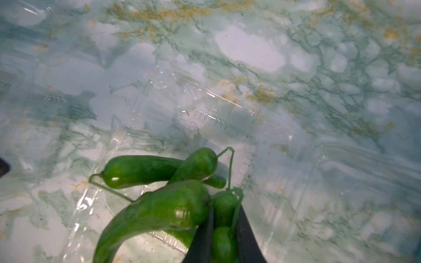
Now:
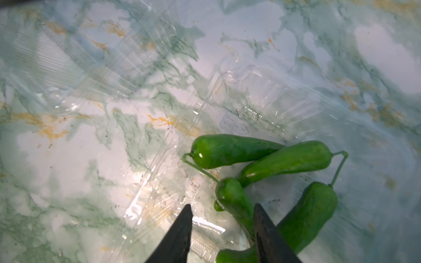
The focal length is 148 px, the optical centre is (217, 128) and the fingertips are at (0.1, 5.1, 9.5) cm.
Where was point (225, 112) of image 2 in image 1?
[135, 152]
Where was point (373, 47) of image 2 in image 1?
[233, 45]
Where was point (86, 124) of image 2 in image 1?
[19, 217]
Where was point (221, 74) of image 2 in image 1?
[120, 120]
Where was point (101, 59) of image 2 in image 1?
[11, 156]
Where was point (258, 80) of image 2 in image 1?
[150, 113]
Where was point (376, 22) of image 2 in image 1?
[228, 24]
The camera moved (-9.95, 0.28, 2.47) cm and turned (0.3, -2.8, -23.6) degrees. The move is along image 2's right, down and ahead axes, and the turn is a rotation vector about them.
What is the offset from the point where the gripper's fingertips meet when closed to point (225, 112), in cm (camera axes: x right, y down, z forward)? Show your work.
In image 1: (135, 152)
Lens distortion: small
With the camera's turn undone = (135, 152) rotated by (-0.3, 2.8, 23.6) degrees = (141, 120)
Shift in x = 141 − 225 = -84 px
Pixels from centre = 141 − 217 = -76 px
Depth = (focal length × move right − pixels from centre × move ahead) ÷ shift = (148 × (-9.95) − (-76) × 2.47) ÷ (-84) = (-1472.6 − (-187.72)) ÷ (-84) = -1284.88 ÷ (-84) = 15.3 cm
Right of the camera = (x − centre x) × depth ÷ focal length = (225 − 217) × 15.3 ÷ 148 = 0.8 cm
Down from the camera = (y − centre y) × depth ÷ focal length = (112 − 128) × 15.3 ÷ 148 = -1.7 cm
Offset = (right, down, depth) − fingertips = (0.8, -1.7, 15.3) − (0.1, 5.1, 9.5) = (0.7, -6.8, 5.8) cm
Is that point where the fingertips would close? no
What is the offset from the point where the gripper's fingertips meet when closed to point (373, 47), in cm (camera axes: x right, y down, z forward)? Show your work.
In image 1: (233, 45)
Lens distortion: small
With the camera's turn undone = (233, 45) rotated by (-0.3, 2.8, 23.6) degrees = (272, 60)
Shift in x = 272 − 373 = -101 px
Pixels from centre = 272 − 217 = 55 px
Depth = (focal length × move right − pixels from centre × move ahead) ÷ shift = (148 × (-9.95) − 55 × 2.47) ÷ (-101) = (-1472.6 − 135.85) ÷ (-101) = -1608.45 ÷ (-101) = 15.9 cm
Right of the camera ≈ 16.8 cm
Down from the camera ≈ -8.2 cm
Offset = (right, down, depth) − fingertips = (16.8, -8.2, 15.9) − (0.1, 5.1, 9.5) = (16.7, -13.3, 6.4) cm
Is that point where the fingertips would close? no
